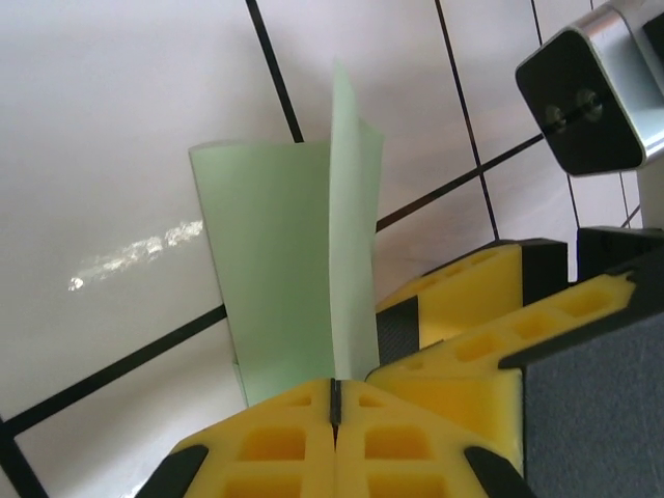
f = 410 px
In this picture, how far from the camera is the surface at x=616, y=65?
Options: 15cm | 34cm | 23cm | 10cm
10cm
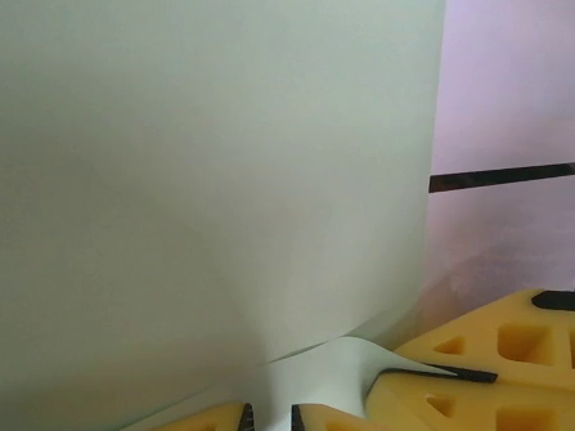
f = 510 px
In this picture, how far from the camera is the surface at x=438, y=341?
Options: 11cm | 18cm | 30cm
11cm
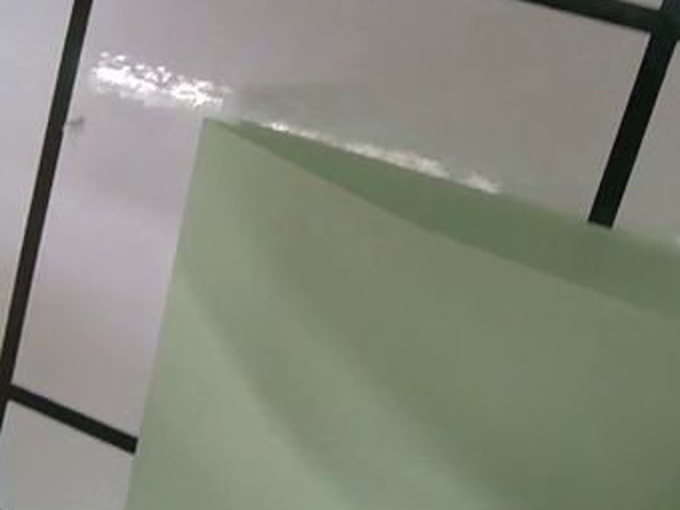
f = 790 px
In this picture, how far from the camera is the surface at x=221, y=484?
Options: 66cm | 15cm | 32cm | 139cm
15cm
